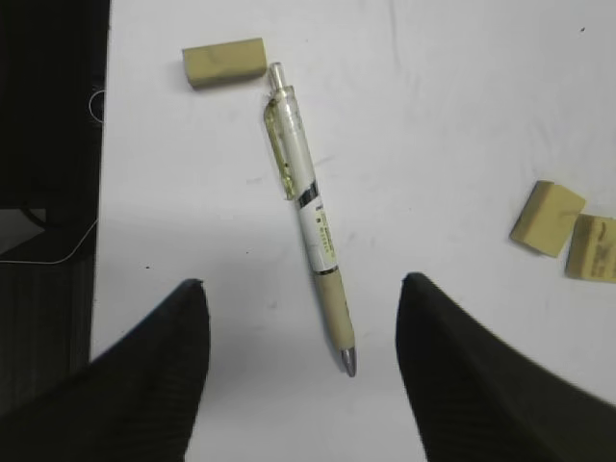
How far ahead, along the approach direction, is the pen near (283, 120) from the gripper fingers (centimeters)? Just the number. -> 10.4
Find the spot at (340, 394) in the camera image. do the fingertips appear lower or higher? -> Higher.
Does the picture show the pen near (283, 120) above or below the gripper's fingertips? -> Above.
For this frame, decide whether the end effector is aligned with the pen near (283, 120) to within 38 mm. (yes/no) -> Yes.
